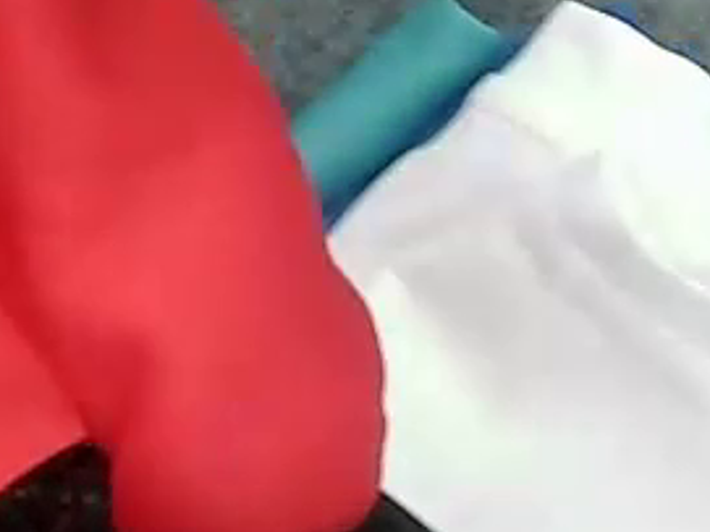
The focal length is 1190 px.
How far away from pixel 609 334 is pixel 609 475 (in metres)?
0.03

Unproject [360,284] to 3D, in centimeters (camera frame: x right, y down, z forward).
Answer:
(0.1, 0.3, 22.2)

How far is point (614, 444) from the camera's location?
0.762ft

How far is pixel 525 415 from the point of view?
0.23 meters

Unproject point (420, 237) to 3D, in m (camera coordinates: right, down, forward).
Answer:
(0.012, -0.005, 0.219)

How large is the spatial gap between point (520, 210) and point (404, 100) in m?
0.03

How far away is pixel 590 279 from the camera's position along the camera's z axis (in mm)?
221

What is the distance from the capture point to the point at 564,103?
0.22m

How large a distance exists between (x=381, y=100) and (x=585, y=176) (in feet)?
0.14

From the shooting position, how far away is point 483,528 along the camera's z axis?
0.774 ft

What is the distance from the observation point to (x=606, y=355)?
22.6cm

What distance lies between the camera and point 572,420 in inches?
9.08

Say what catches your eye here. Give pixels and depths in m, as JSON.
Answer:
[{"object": "white shirt", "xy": [677, 478], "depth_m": 0.234}, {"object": "teal shirt", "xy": [394, 87], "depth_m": 0.233}]

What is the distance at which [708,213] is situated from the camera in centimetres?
22.2
